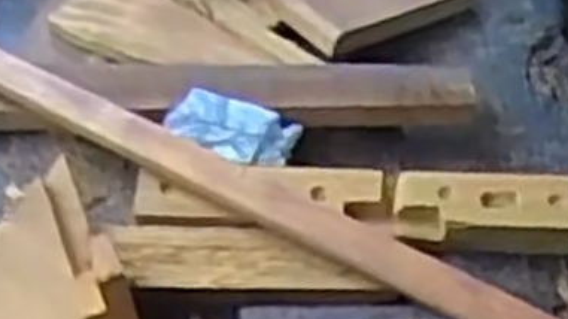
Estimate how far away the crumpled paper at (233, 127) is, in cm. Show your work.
Opposite edges: (170, 109), (293, 152)
Real span ≈ 8.9 cm
Span in pixels = √((293 − 170)² + (152 − 109)²) = 130 px
Focal length ≈ 1170 px
Distance from the camera = focal length × real span / span in pixels = 1170 × 8.9 / 130 = 80.1 cm
